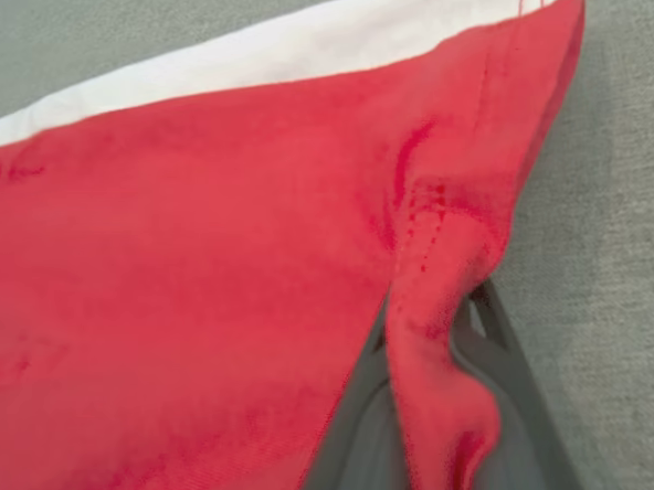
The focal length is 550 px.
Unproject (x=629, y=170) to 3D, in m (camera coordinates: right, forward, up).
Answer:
(0.072, 0.120, 0.018)

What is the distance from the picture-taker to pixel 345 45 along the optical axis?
0.545ft

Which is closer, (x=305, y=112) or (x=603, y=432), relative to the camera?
(x=603, y=432)

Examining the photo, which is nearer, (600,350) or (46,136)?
(600,350)

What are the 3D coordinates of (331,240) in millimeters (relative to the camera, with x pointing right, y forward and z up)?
(2, 138, 1)

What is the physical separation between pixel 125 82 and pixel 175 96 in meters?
0.033

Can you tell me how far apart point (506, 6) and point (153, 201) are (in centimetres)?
11.6

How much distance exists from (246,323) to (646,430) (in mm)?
93

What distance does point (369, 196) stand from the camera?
5.28 inches

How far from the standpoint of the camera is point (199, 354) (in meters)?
0.141

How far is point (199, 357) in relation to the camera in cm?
14.1

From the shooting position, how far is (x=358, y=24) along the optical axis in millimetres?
166

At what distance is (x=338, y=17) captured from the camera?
170mm

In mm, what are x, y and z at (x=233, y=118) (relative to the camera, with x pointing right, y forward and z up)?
(-28, 171, 39)

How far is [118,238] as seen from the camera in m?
0.168

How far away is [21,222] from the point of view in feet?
0.629

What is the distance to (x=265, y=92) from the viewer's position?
170 millimetres

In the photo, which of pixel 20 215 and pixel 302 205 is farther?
pixel 20 215

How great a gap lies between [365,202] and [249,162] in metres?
0.044

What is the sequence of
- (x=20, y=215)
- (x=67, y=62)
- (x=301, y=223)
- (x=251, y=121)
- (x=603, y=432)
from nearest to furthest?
(x=603, y=432) < (x=301, y=223) < (x=251, y=121) < (x=20, y=215) < (x=67, y=62)

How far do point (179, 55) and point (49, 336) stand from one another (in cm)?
10.2

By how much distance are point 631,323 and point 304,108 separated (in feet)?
0.350

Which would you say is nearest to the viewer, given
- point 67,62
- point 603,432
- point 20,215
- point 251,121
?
point 603,432
